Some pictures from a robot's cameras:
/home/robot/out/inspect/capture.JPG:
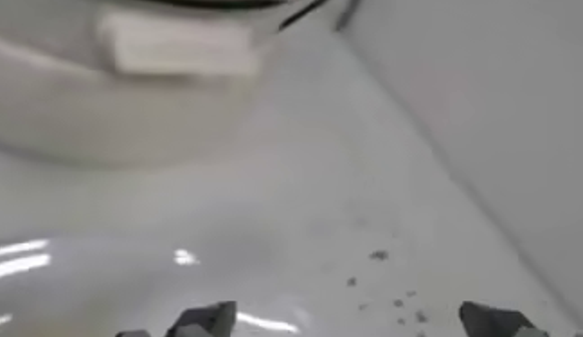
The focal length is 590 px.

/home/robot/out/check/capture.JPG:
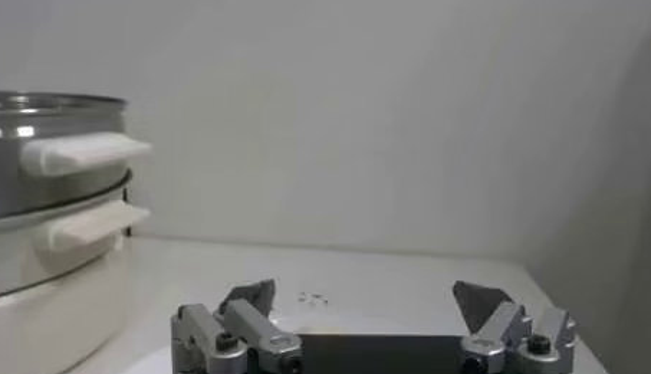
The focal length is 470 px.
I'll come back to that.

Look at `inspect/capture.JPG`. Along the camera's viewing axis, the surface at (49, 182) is 35.5 cm out.
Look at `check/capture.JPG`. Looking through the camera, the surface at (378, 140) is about 64.7 cm away.
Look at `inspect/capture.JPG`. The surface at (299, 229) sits 40.3 cm from the camera.
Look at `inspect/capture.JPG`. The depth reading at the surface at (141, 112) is 35.2 cm.
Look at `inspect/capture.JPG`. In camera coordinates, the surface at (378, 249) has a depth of 41.8 cm.
